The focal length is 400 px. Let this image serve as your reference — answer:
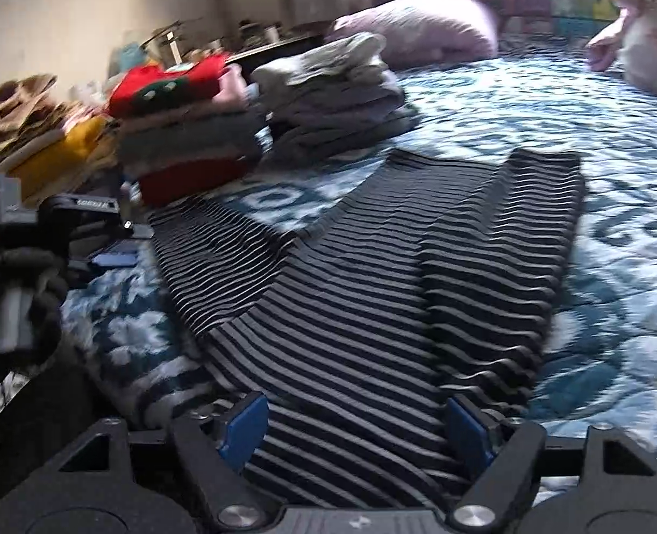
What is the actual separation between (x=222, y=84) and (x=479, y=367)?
0.555 metres

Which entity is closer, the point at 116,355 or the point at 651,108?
the point at 116,355

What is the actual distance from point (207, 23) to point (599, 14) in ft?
6.720

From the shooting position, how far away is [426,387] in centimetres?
22.0

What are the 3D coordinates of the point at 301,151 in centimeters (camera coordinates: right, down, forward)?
(-4.1, -17.1, 58.2)

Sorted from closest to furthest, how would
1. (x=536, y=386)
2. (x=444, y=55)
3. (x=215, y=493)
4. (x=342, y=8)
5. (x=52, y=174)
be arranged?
(x=215, y=493), (x=536, y=386), (x=52, y=174), (x=444, y=55), (x=342, y=8)

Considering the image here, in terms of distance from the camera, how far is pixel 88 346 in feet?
1.212

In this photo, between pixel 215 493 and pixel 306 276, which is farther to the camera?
pixel 306 276

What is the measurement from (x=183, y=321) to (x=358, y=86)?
432 millimetres

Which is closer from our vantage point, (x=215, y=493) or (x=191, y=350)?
(x=215, y=493)

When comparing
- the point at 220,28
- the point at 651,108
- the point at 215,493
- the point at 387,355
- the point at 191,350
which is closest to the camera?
the point at 215,493

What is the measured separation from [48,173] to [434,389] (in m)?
0.612

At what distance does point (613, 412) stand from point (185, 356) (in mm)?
309

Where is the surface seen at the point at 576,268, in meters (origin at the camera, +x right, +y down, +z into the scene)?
(0.193, -0.003, 0.273)

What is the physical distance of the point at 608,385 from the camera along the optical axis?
0.186 meters

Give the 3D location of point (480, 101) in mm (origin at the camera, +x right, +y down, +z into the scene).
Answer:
(302, -346, 736)

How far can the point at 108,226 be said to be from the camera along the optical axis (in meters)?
0.376

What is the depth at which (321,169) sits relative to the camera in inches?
22.05

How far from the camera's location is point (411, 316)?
26.4cm

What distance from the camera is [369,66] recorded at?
55.4cm

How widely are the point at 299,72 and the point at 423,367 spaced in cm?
51.8

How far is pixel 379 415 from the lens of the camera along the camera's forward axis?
212 mm

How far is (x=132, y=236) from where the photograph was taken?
15.94 inches
